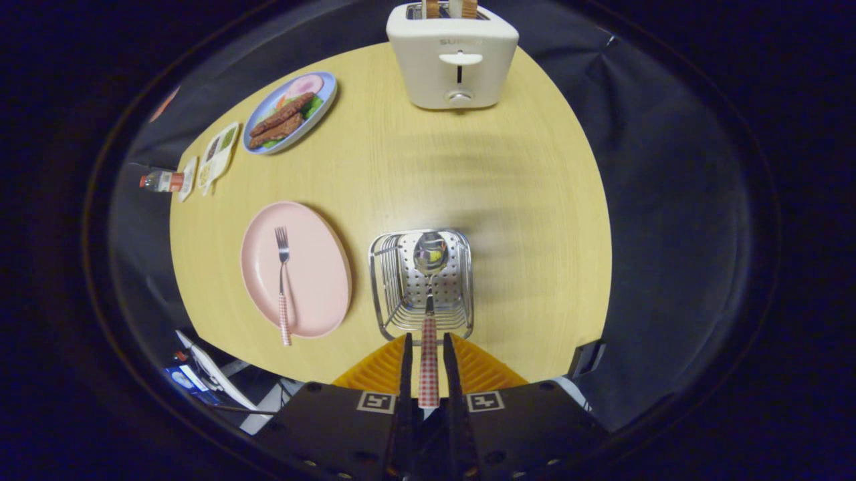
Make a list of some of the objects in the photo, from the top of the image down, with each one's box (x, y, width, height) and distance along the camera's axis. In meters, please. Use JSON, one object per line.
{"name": "brown sausage", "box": [249, 112, 55, 37], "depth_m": 0.215}
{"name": "pink plate", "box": [241, 202, 109, 135], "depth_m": 0.261}
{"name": "fork with checkered handle", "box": [275, 226, 17, 120], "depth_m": 0.258}
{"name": "metal wire basket", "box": [368, 228, 105, 112], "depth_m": 0.254}

